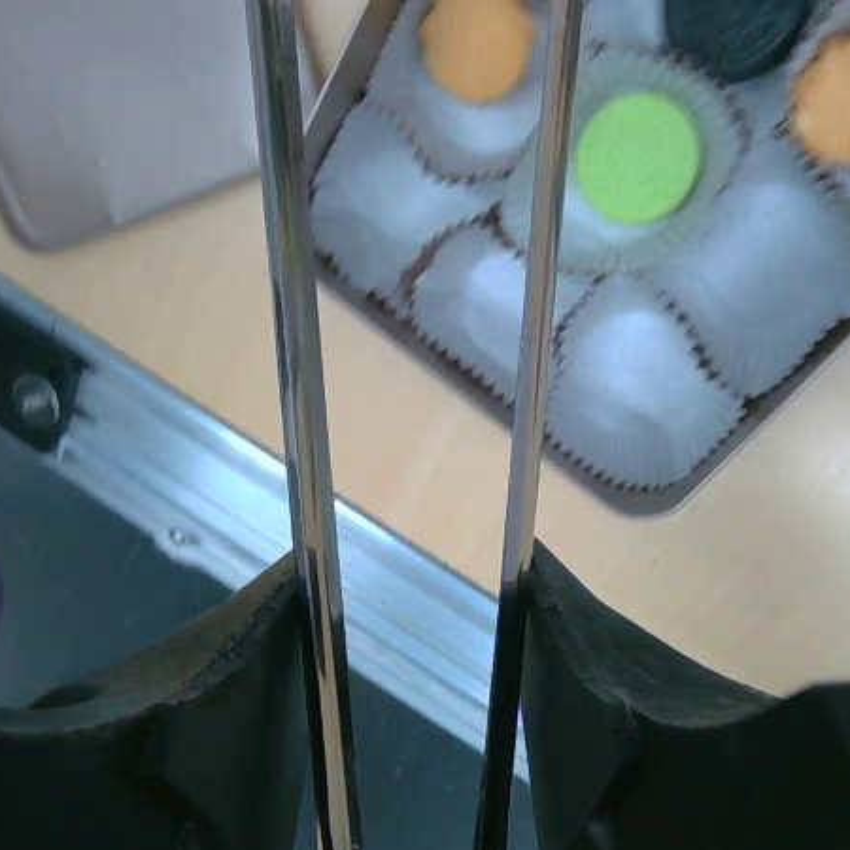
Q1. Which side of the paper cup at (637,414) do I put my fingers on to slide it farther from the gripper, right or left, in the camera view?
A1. left

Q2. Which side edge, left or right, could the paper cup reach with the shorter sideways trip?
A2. right

